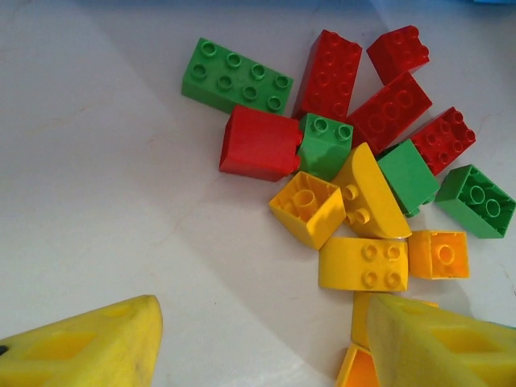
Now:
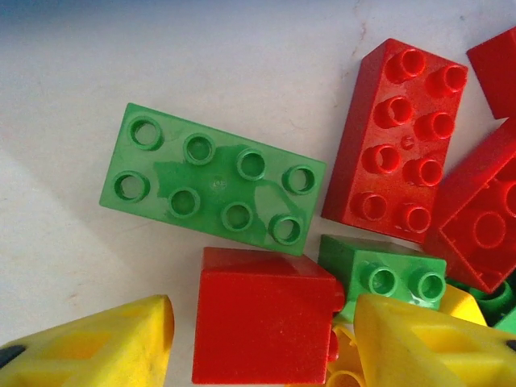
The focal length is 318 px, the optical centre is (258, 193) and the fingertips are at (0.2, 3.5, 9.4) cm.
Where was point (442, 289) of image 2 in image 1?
[350, 133]
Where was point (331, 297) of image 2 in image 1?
[296, 127]
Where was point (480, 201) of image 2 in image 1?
[371, 109]
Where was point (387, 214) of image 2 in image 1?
[323, 104]
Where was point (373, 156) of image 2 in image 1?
[316, 76]
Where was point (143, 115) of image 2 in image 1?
[208, 42]
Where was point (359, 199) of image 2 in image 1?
[310, 95]
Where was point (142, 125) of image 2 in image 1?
[207, 46]
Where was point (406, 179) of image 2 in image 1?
[333, 90]
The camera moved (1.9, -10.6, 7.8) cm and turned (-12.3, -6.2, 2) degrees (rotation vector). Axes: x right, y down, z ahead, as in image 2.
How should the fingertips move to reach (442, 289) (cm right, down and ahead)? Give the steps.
In image 1: (350, 133)
Lens distortion: small
Corrected for the turn = (350, 133) rotated by (12.3, 6.2, -2) degrees = (393, 50)
Shift in y = 50 - 289 = -239 px
Pixels from centre = 50 - 193 = -143 px
Depth = (focal length * move down - pixels from centre * move ahead) / shift = (318 * (-10.6) - (-143) * 7.8) / (-239) = (-3370.8 - (-1115.4)) / (-239) = -2255.4 / (-239) = 9.4 cm
Right of the camera = (x - centre x) * depth / focal length = (442 - 258) * 9.4 / 318 = 5.4 cm
Down from the camera = (y - centre y) * depth / focal length = (289 - 193) * 9.4 / 318 = 2.8 cm
Offset = (right, down, depth) - fingertips = (5.4, 2.8, 9.4) - (0.2, 3.5, 9.4) = (5.2, -0.7, 0.0) cm
Between the fingers? no
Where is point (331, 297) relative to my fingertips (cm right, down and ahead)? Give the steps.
In image 1: (296, 127)
Lens distortion: small
Corrected for the turn = (296, 127) rotated by (12.3, 6.2, -2) degrees = (332, 47)
Shift in y = 47 - 297 = -250 px
Pixels from centre = 47 - 193 = -146 px
Depth = (focal length * move down - pixels from centre * move ahead) / shift = (318 * (-10.6) - (-146) * 7.8) / (-250) = (-3370.8 - (-1138.8)) / (-250) = -2232 / (-250) = 8.9 cm
Right of the camera = (x - centre x) * depth / focal length = (331 - 258) * 8.9 / 318 = 2.0 cm
Down from the camera = (y - centre y) * depth / focal length = (297 - 193) * 8.9 / 318 = 2.9 cm
Offset = (right, down, depth) - fingertips = (2.0, 2.9, 8.9) - (0.2, 3.5, 9.4) = (1.8, -0.6, -0.5) cm
Between the fingers? yes
